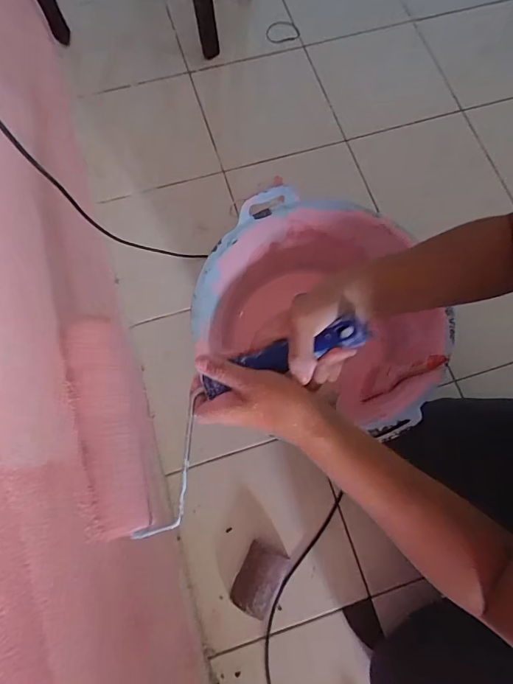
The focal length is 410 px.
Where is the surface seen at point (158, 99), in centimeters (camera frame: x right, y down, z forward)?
(-25.5, -62.8, 107.0)

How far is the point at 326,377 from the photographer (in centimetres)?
37.7

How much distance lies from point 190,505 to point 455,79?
4.585 feet

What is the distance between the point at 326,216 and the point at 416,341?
28.4 centimetres

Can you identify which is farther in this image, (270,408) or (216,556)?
(216,556)

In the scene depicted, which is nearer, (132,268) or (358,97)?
(132,268)

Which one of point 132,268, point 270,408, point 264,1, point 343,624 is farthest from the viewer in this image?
point 264,1

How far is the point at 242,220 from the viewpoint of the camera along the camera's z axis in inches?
28.30

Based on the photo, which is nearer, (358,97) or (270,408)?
(270,408)

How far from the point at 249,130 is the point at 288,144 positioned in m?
0.152

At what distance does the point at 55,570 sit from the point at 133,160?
2.914 feet

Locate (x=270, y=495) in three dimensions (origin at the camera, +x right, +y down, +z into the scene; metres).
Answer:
(0.025, 0.285, 0.766)

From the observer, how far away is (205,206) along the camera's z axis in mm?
936

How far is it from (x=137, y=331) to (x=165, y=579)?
44.8 cm

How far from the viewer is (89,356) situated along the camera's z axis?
1.451 feet

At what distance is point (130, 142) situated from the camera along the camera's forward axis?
98.0 cm

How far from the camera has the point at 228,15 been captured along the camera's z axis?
125.5 centimetres

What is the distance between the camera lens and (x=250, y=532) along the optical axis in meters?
0.741

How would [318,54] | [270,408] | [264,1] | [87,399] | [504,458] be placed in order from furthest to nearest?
[264,1] > [318,54] > [504,458] > [87,399] > [270,408]

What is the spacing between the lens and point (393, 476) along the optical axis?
1.178 feet

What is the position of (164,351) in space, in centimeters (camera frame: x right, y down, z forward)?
(-18.7, 1.9, 84.0)

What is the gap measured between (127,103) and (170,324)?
2.039 ft

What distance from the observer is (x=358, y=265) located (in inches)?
32.60
